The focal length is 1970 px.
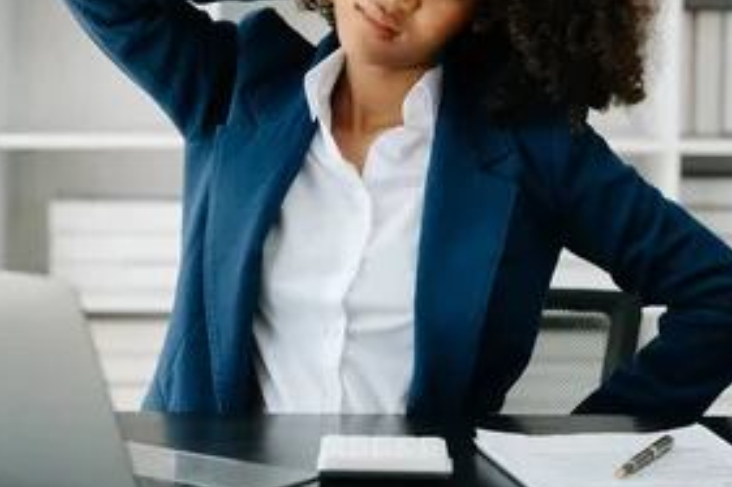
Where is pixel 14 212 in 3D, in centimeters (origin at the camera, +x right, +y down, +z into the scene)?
(-76, -7, 425)

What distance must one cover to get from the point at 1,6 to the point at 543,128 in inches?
79.8

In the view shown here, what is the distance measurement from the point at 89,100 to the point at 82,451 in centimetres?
282

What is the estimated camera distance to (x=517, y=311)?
2.21 m

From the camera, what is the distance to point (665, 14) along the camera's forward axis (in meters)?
3.93

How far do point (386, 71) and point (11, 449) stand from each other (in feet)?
2.74

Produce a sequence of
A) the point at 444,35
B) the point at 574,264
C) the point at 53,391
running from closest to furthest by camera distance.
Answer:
the point at 53,391 < the point at 444,35 < the point at 574,264

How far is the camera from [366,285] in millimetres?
2174

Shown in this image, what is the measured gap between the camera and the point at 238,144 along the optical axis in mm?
2232

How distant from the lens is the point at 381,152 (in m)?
2.23

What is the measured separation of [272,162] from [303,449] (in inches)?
19.6

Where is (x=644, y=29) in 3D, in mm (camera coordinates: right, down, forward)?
(319, -245, 2266)

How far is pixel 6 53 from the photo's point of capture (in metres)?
4.08

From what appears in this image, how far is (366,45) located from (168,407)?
0.47 m

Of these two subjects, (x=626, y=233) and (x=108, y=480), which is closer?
(x=108, y=480)

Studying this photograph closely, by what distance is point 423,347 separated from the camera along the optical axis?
6.96 feet

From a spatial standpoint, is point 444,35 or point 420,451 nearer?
point 420,451

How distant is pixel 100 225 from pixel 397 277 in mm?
1928

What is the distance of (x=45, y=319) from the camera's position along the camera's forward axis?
4.80 ft

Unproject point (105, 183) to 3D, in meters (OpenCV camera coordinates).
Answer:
(-0.57, -0.13, 4.27)

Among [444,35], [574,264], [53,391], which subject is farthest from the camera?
[574,264]

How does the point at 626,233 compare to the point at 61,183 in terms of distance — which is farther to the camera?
the point at 61,183

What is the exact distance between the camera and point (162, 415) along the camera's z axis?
193 cm
